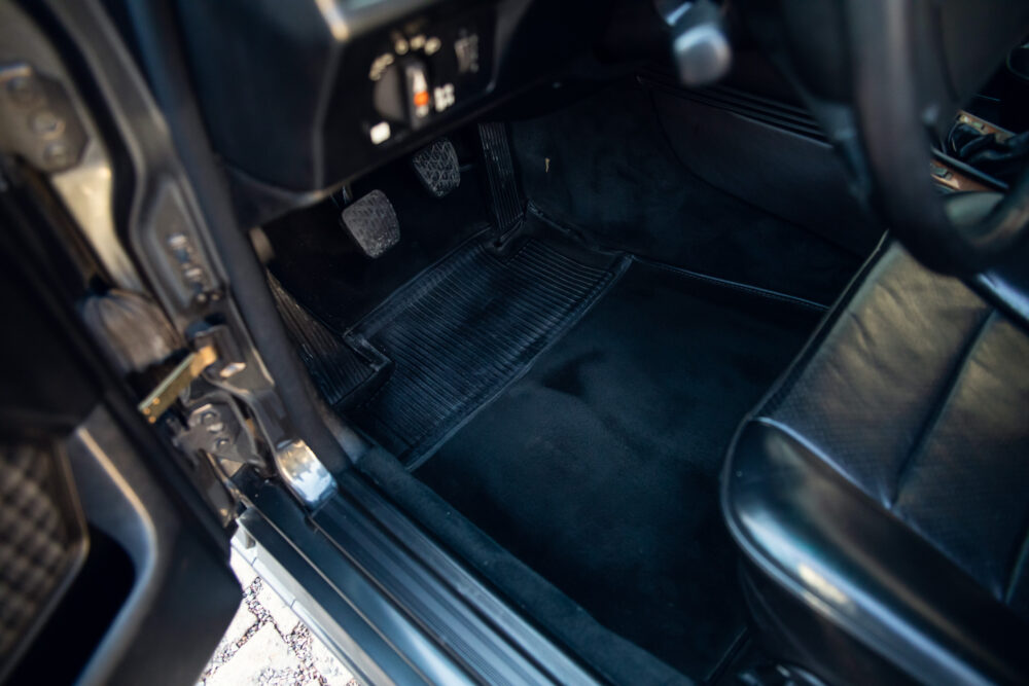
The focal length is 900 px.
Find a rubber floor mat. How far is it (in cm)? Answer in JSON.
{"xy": [470, 334], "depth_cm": 114.7}
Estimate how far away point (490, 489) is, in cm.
101.5
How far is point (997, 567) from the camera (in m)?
0.710
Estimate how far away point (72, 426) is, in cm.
64.3
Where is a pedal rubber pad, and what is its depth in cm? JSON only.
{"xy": [371, 223], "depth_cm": 111.3}
